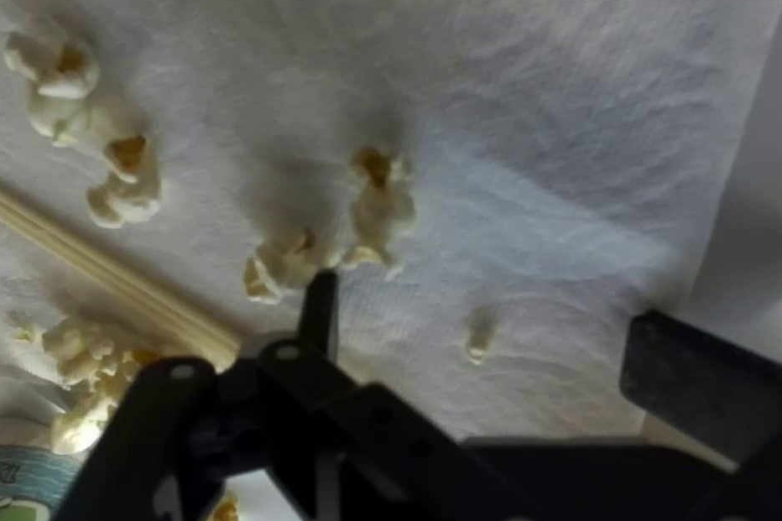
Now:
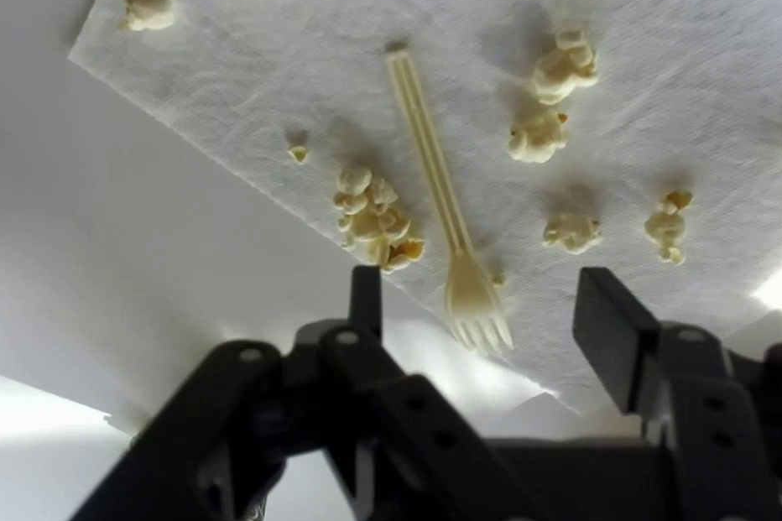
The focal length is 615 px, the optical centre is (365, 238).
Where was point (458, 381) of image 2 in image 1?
hidden
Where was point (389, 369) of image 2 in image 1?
on the gripper
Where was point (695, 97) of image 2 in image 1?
out of view
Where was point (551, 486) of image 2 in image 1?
on the gripper
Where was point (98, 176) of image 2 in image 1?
out of view
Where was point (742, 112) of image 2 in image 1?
out of view
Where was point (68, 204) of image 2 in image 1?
out of view
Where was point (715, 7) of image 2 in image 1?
out of view
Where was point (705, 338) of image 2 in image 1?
on the gripper
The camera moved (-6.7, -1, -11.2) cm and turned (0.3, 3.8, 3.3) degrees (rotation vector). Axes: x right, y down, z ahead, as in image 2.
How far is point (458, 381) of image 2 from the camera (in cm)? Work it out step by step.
Same point in image 1: hidden, so can't triangulate
Estimated depth ≈ 30.4 cm
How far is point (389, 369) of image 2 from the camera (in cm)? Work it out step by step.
Same point in image 1: it moves with the camera, so can't triangulate
Estimated depth ≈ 11.1 cm
